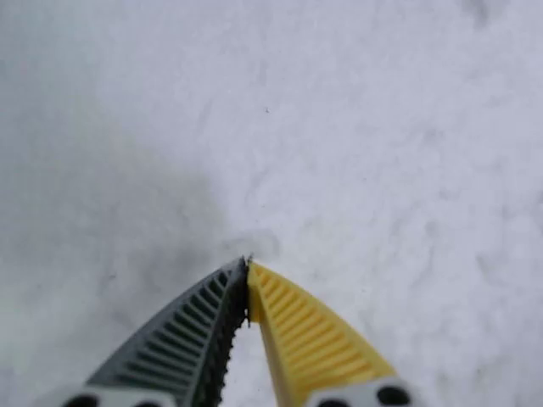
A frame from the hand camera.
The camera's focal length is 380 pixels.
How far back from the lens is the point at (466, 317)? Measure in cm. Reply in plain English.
Around 15.4 centimetres.
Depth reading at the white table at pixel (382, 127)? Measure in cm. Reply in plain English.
Looks like 15.1 centimetres.
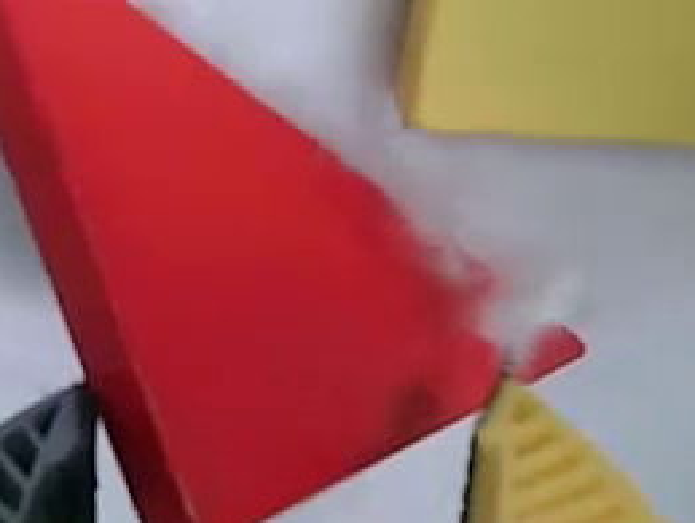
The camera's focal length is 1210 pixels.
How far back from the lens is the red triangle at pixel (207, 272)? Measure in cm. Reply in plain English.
Around 12.0 centimetres.
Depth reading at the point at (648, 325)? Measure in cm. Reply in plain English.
Looks like 16.1 centimetres.
